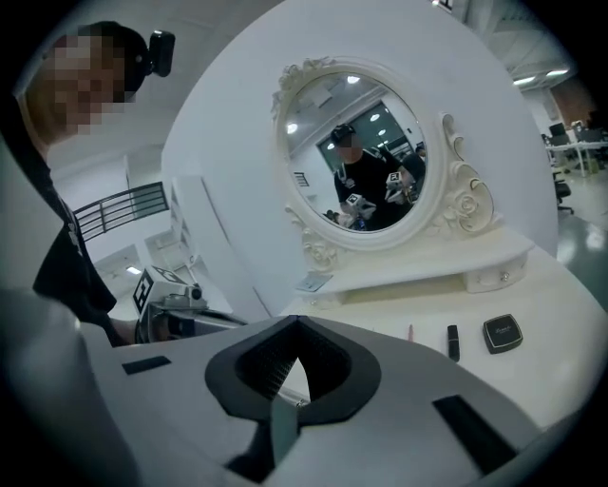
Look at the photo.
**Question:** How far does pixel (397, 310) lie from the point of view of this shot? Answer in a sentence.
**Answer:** The camera's distance to pixel (397, 310) comes out to 12.9 in.

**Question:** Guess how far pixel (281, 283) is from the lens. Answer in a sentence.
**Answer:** The z-distance from the camera to pixel (281, 283) is 34.6 in.

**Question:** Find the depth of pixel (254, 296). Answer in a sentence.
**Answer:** In this image, the depth of pixel (254, 296) is roughly 42.5 in.

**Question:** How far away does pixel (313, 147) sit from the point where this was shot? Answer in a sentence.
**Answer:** Measured from the camera, pixel (313, 147) is 18.9 in away.

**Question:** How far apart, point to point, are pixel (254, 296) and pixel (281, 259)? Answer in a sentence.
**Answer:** Pixel (281, 259) lies at a distance from pixel (254, 296) of about 20.2 in.

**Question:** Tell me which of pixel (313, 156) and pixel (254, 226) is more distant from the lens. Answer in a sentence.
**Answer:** Measured from the camera, the farther of pixel (313, 156) and pixel (254, 226) is pixel (254, 226).

